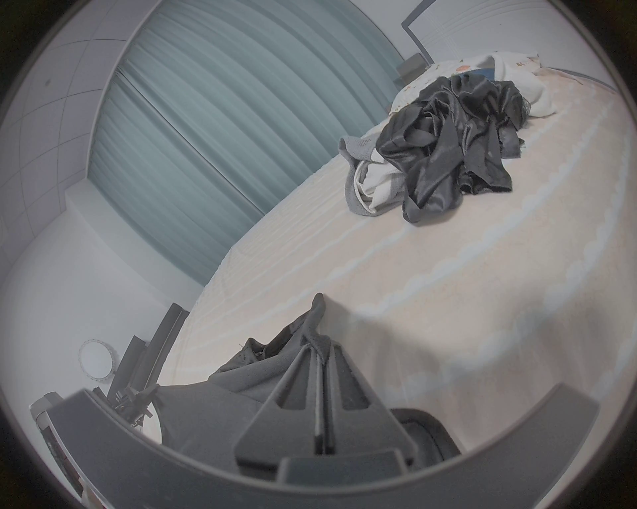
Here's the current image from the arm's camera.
range to point column 436, row 232: 16.1cm
point column 176, row 274 distance from lens: 189.2cm
sensor-to-point column 405, row 137 distance: 16.5cm
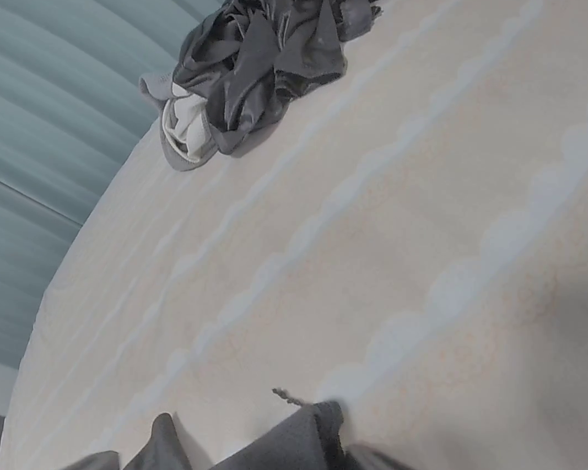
range to point column 194, row 393: 13.7cm
point column 427, row 417 distance from lens: 7.8cm
sensor-to-point column 165, row 221 distance: 30.8cm
